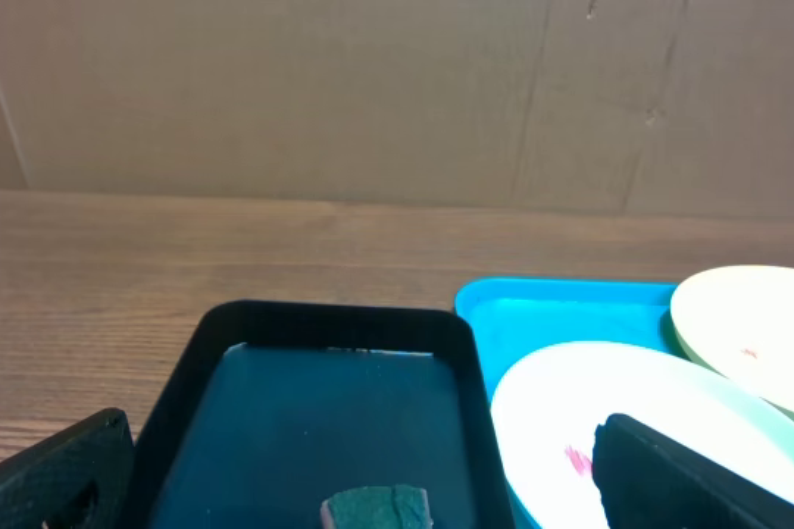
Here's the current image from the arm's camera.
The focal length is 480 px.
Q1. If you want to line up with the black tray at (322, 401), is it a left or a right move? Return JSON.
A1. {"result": "left"}

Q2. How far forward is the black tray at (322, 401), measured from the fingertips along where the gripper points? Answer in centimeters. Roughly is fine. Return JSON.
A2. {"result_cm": 18}

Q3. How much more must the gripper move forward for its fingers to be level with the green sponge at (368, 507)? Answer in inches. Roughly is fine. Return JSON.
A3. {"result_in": 3}

